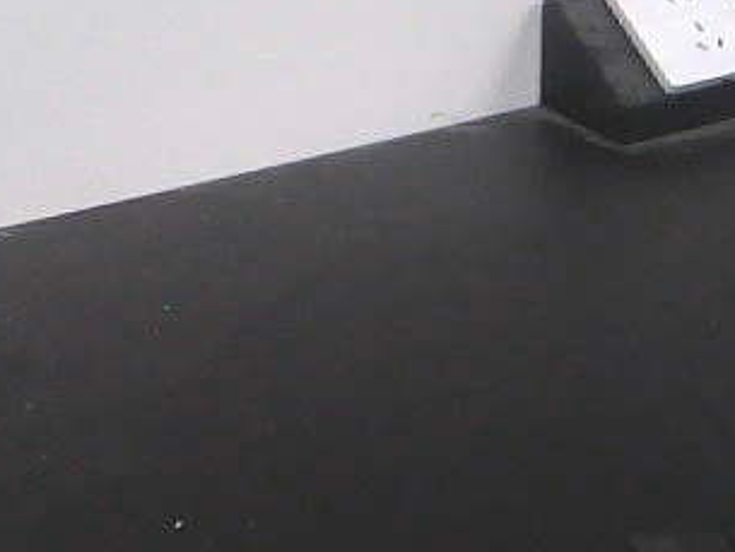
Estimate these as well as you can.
From the camera, how far is point (x=516, y=174)? I need it in centimeters.
Answer:
Estimated at 65.5 centimetres.
how far is it point (x=25, y=437) to point (x=560, y=186)
I need it in centimeters.
Answer:
My estimate is 31.4 centimetres.
Answer this for the image: point (x=25, y=437) closer to the camera than point (x=430, y=22)? Reply YES or NO.
Answer:
YES
Depth to point (x=100, y=85), please. I need it in centimeters.
Answer:
Point (x=100, y=85) sits about 62.7 centimetres away.
Point (x=500, y=138) is how far from the camera? I need it in centimeters.
Answer:
The camera is 70.4 centimetres from point (x=500, y=138).
What distance is point (x=536, y=268) from the camera at? I need it in centimeters.
Answer:
About 55.7 centimetres.
Checking: how far is point (x=560, y=186) from my camera right now? I need it in centimeters.
Answer:
It's about 63.8 centimetres away.
